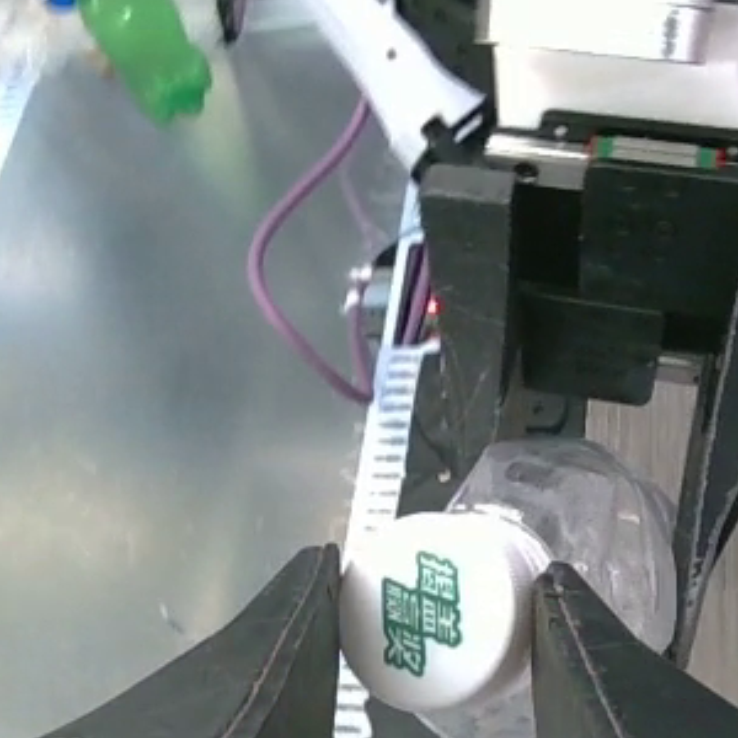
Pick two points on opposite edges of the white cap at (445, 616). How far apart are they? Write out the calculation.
Actual span ≈ 2.8 cm
Endpoints: (445, 515), (445, 707)
Span in the image = 707 − 515 = 192 px
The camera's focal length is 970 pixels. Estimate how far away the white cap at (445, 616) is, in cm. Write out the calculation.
Distance from the camera = focal length × actual span ÷ span in the image = 970 × 2.8 ÷ 192 = 14.1 cm
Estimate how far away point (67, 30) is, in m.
0.759
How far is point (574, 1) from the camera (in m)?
0.170
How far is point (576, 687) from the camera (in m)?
0.095
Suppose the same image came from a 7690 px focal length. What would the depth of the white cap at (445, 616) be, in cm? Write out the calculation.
Distance from the camera = focal length × actual span ÷ span in the image = 7690 × 2.8 ÷ 192 = 112.1 cm
